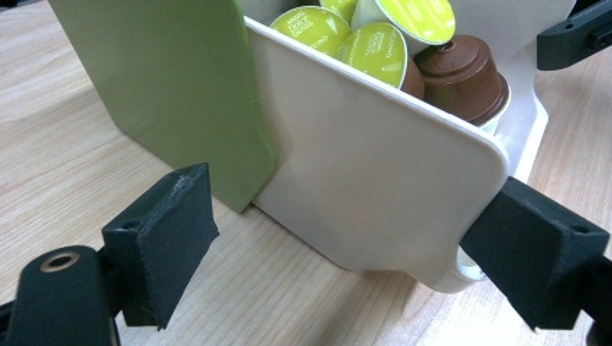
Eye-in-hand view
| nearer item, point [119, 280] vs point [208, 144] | point [119, 280] |
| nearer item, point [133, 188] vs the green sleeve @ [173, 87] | green sleeve @ [173, 87] |
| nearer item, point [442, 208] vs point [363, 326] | point [442, 208] |
